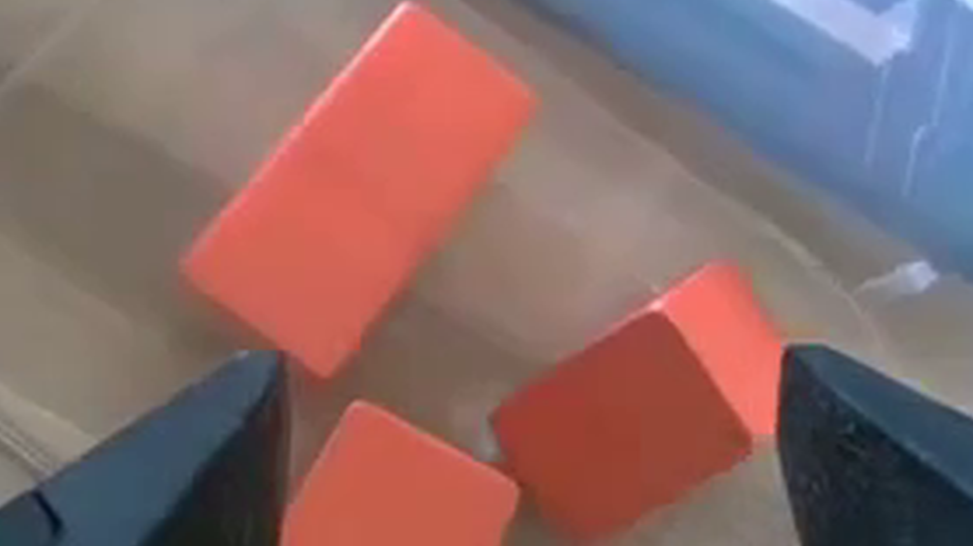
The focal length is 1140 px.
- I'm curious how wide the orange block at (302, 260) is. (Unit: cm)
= 3.0
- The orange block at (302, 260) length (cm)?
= 6.1
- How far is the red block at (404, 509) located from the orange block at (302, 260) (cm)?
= 4.1
